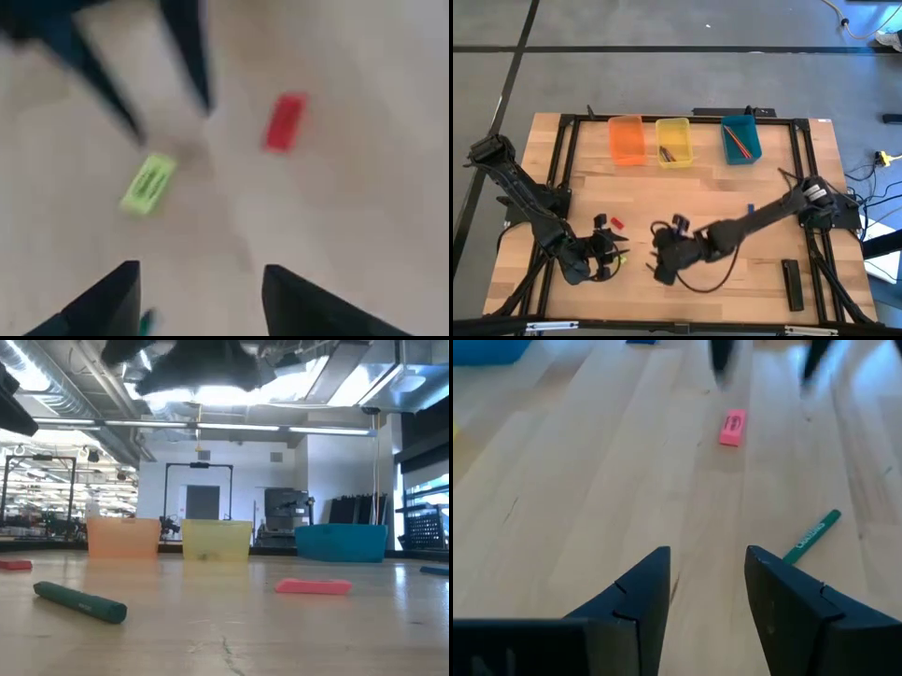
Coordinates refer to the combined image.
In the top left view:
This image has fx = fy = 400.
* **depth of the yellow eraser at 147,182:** 0.288 meters
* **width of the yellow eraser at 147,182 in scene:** 0.024 meters
